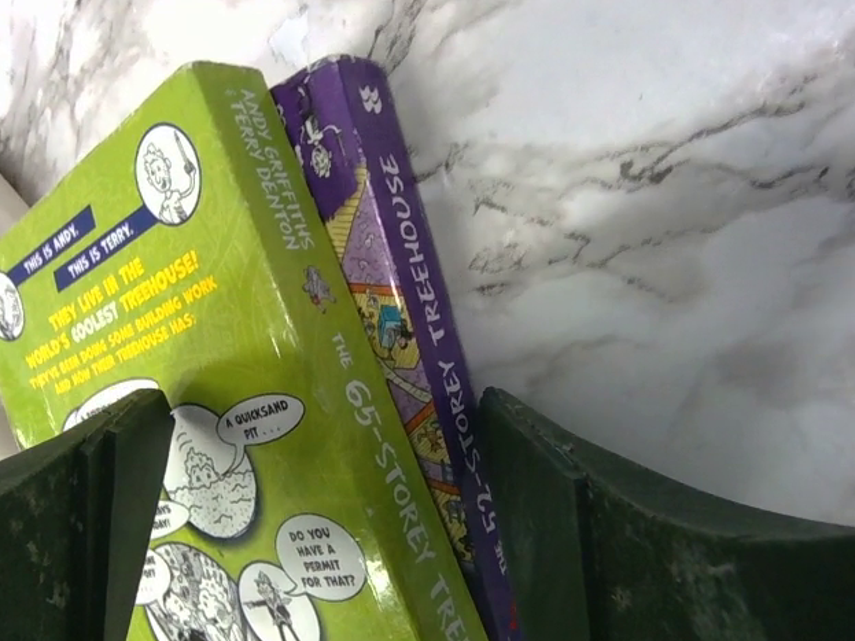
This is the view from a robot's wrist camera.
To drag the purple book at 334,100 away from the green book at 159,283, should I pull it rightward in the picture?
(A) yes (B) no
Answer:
A
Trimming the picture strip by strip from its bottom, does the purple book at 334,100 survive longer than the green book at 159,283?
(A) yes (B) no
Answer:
A
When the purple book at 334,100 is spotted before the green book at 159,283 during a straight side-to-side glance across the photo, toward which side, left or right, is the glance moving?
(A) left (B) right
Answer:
A
